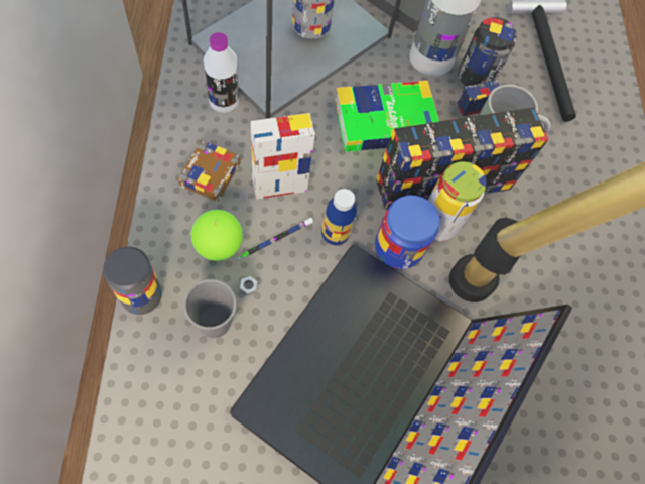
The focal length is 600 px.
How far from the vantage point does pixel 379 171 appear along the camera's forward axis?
3.393ft

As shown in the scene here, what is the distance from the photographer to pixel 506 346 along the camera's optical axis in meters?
0.82

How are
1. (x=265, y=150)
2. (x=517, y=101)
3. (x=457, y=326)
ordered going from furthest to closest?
(x=517, y=101)
(x=457, y=326)
(x=265, y=150)

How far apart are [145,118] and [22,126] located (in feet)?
2.64

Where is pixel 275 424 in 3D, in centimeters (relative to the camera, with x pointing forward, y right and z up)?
(86.4, -6.8, -26.3)

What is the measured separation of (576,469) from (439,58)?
2.386 feet

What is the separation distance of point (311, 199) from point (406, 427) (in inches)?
15.85

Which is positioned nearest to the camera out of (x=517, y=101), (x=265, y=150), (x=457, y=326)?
(x=265, y=150)

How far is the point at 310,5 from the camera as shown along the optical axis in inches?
42.66

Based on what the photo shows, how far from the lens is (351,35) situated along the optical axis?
1.18 meters

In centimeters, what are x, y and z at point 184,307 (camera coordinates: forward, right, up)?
(84.6, -19.7, -9.3)

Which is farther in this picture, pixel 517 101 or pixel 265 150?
pixel 517 101

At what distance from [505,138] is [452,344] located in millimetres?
325

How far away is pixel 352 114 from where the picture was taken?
1.08 metres

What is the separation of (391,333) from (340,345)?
83mm

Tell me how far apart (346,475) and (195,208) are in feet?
1.60

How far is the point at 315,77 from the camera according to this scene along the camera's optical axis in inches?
44.44

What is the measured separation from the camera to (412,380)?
908 mm

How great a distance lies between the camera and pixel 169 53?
1.14 metres

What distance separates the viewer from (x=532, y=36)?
1237 mm

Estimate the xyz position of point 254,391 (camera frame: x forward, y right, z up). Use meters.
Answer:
(0.880, -0.101, -0.221)

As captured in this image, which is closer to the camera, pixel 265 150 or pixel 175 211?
pixel 265 150
